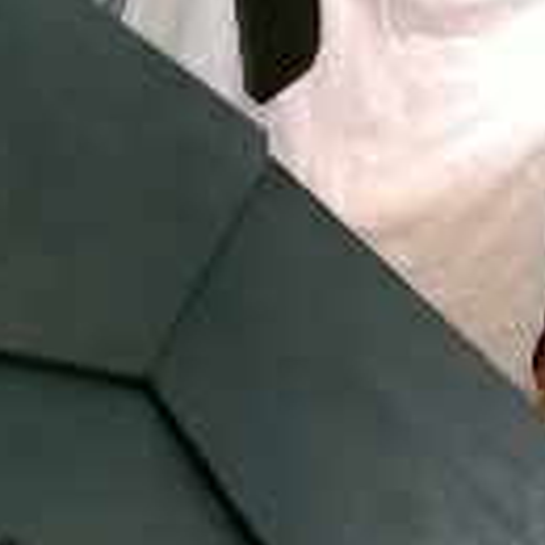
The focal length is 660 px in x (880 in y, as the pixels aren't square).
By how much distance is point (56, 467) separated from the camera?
0.369m

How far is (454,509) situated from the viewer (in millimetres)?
405

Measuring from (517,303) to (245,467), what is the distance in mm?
268

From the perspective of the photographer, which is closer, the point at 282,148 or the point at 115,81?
the point at 115,81

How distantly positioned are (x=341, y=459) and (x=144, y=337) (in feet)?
0.532

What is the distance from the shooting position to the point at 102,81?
19.71 inches

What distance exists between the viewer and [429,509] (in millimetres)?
407

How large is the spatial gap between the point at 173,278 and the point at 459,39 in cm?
33.2

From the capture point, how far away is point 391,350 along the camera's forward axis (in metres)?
0.489

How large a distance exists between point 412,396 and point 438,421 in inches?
0.94

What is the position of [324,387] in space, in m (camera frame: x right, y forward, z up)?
(0.039, 0.472, -0.063)

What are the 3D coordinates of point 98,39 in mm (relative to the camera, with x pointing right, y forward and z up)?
(-123, 504, 125)

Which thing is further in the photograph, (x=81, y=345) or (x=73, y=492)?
(x=81, y=345)

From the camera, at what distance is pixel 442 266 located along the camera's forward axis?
0.585 metres

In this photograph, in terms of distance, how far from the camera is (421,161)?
2.033ft

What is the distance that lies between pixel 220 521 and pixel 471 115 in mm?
365

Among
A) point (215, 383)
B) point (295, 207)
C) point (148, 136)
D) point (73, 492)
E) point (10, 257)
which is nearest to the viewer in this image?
point (73, 492)

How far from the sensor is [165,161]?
53.7 cm

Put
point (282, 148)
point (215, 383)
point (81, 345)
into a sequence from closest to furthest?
point (81, 345) → point (215, 383) → point (282, 148)

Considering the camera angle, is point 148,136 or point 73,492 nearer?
point 73,492

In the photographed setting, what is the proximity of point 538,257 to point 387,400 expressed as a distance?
186mm

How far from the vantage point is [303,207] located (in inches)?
23.49

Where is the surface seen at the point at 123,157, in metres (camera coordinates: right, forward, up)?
(-0.107, 0.505, 0.062)
